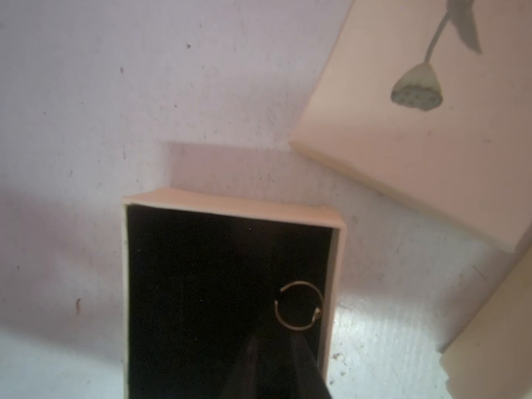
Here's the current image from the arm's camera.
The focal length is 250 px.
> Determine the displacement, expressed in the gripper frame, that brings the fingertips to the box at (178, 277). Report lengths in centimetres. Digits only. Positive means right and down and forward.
-4.0, -1.8, 1.7
